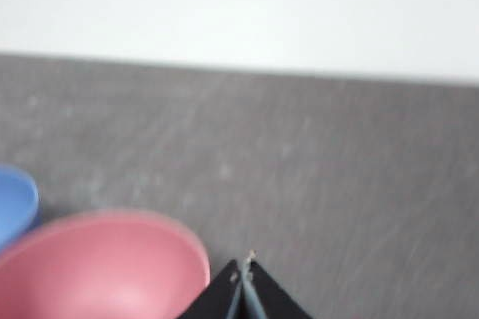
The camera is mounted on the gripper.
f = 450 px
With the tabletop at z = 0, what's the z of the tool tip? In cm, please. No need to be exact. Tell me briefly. To bring its tips level with the tabletop, the hand must descend 18 centimetres.
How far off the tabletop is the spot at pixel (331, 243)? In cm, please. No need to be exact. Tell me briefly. Measured up from the tabletop, the spot at pixel (331, 243) is at 0 centimetres.
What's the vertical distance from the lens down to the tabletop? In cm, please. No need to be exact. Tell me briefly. The camera is 28 centimetres above the tabletop.
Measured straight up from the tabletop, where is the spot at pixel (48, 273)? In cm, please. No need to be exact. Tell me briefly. The spot at pixel (48, 273) is 5 centimetres above the tabletop.
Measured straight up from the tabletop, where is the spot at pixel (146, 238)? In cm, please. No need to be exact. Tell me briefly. Measured up from the tabletop, the spot at pixel (146, 238) is at 6 centimetres.
